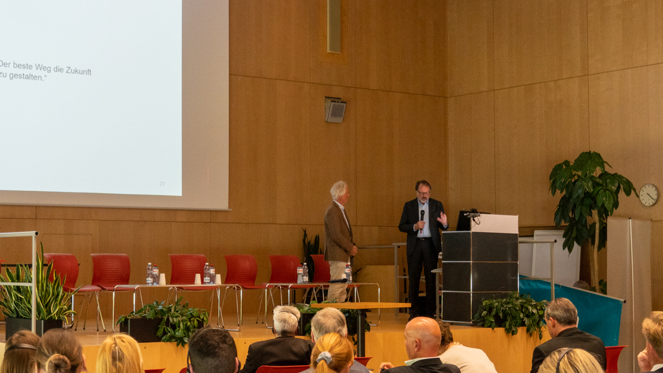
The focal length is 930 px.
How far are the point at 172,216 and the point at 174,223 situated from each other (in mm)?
88

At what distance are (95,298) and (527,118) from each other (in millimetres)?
6120

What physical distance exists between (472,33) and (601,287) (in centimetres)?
409

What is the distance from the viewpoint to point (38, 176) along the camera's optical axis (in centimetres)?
993

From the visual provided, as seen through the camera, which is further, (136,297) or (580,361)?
(136,297)

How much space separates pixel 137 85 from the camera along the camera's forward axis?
10.7 metres

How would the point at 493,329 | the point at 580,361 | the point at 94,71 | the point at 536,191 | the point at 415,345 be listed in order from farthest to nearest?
1. the point at 536,191
2. the point at 94,71
3. the point at 493,329
4. the point at 415,345
5. the point at 580,361

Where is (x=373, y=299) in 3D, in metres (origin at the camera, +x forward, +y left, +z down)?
(11.73, -0.53, 1.42)

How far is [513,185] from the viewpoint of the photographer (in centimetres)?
1271

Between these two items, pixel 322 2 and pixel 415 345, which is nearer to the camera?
pixel 415 345

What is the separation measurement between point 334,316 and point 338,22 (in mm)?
8005

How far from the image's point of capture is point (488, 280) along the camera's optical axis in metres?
8.99

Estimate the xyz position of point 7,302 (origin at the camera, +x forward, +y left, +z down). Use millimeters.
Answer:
(7186, 2549, 913)

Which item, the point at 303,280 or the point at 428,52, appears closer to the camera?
the point at 303,280

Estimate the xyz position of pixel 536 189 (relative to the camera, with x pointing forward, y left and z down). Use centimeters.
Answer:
(1241, -269, 5)

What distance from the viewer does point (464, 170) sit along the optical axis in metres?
13.3

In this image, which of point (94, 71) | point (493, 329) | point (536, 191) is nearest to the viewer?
point (493, 329)

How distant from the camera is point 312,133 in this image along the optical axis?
1226 centimetres

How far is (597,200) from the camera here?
35.3 feet

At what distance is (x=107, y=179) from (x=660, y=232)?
21.3 feet

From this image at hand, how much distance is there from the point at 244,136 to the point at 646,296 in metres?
5.15

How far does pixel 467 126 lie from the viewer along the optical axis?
13.4 meters

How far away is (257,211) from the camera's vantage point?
38.4 ft
